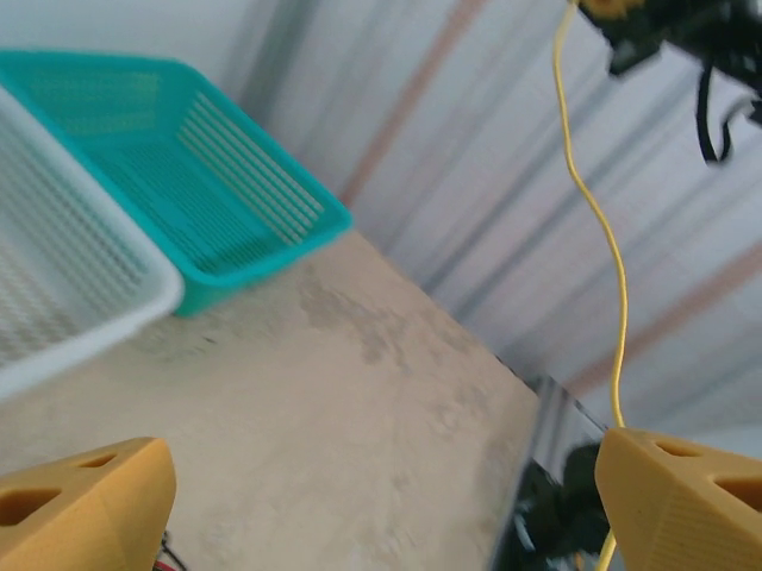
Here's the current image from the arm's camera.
How much left-right adjustment before the fingers are lined up with the white basket seen at (86, 278)? (in m) Roughly is fine. Format: JSON Use signs: + is right. -> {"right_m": -0.27}
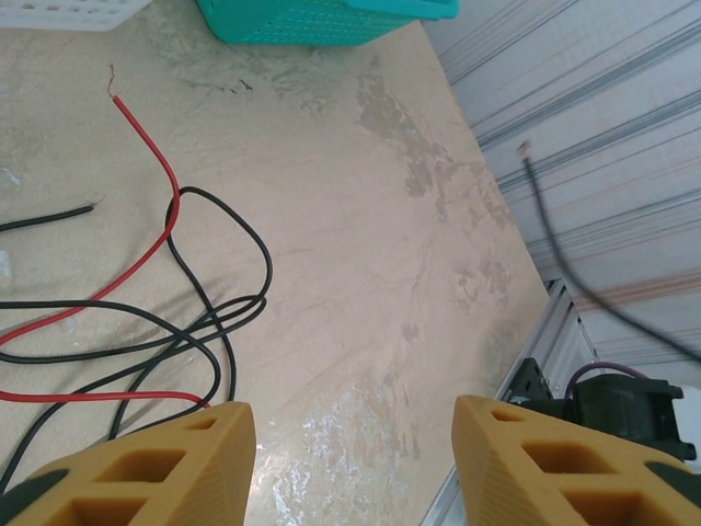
How much left-right adjustment before the fingers are lined up with the teal basket seen at (278, 22)? (in m) Roughly is fine. Format: JSON Count right as positive. -> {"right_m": -0.05}
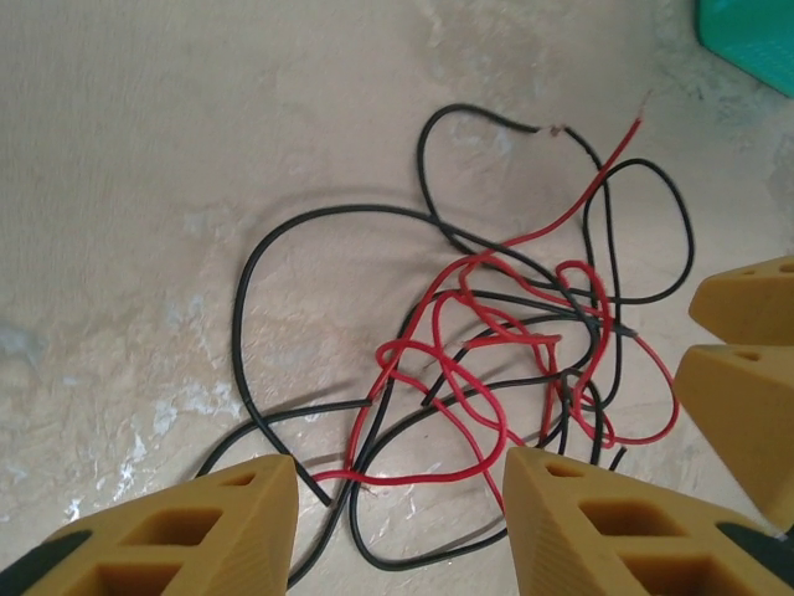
How much left-right adjustment before the fingers are lined up with the teal basket seen at (748, 31)? (in m) Roughly is fine. Format: JSON Use signs: + is right. -> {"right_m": 0.24}
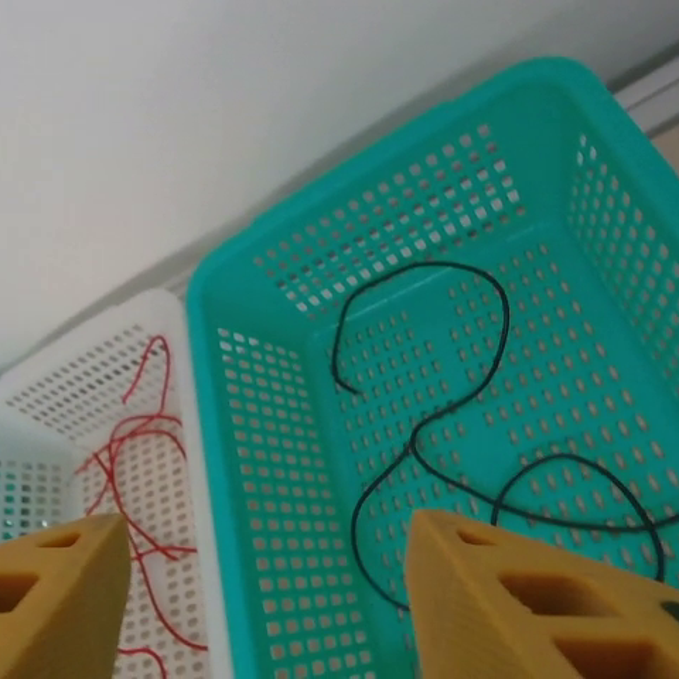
How much left-right adjustment before the fingers are lined up with the teal basket seen at (526, 180)? (in m) Roughly is fine. Format: JSON Positive means right. -> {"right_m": 0.16}
